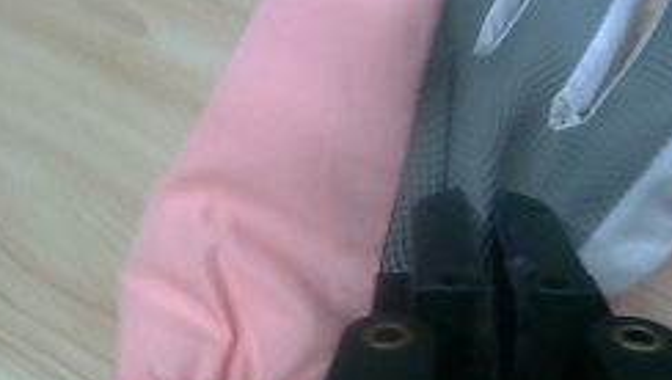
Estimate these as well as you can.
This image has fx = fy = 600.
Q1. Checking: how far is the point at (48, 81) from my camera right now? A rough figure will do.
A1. The camera is 7 in from the point at (48, 81).

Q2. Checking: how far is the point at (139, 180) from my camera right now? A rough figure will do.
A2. The camera is 6 in from the point at (139, 180).

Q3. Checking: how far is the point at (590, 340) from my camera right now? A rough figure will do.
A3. The camera is 3 in from the point at (590, 340).

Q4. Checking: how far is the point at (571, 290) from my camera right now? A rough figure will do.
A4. The camera is 3 in from the point at (571, 290).

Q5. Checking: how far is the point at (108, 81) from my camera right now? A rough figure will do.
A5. The camera is 7 in from the point at (108, 81).

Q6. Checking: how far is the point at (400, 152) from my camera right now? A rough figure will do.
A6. The camera is 5 in from the point at (400, 152).

